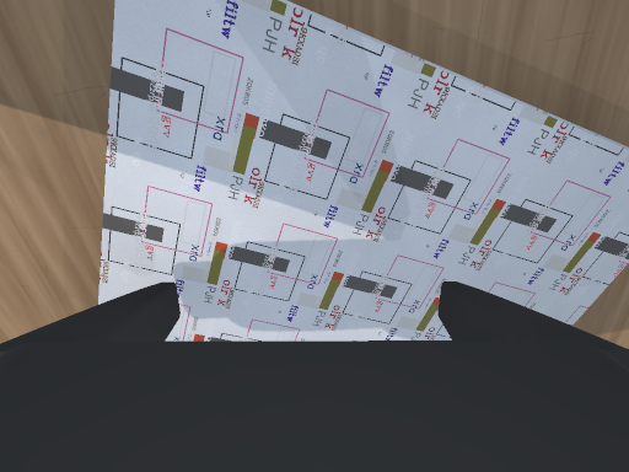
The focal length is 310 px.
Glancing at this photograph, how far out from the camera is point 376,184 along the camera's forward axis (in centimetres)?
12.1

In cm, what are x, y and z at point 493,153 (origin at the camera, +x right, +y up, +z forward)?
(6.7, 3.1, 11.8)

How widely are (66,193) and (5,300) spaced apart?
6.8 centimetres

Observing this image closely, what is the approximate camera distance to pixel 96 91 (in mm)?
111

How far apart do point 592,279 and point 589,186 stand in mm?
51

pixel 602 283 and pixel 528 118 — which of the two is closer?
pixel 528 118

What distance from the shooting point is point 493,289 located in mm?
148

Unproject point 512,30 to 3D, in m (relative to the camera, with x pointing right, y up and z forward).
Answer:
(0.070, 0.073, 0.111)

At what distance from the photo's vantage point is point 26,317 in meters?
0.152

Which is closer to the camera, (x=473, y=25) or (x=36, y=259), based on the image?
(x=473, y=25)

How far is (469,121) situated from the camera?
0.112 meters

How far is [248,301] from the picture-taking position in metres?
0.141

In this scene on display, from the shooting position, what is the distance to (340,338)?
0.510ft

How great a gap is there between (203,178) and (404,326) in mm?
114

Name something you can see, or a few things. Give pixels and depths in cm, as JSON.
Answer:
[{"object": "book", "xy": [338, 181], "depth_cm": 11.9}]

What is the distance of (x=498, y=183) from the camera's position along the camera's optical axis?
0.124m

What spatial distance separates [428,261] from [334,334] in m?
0.057
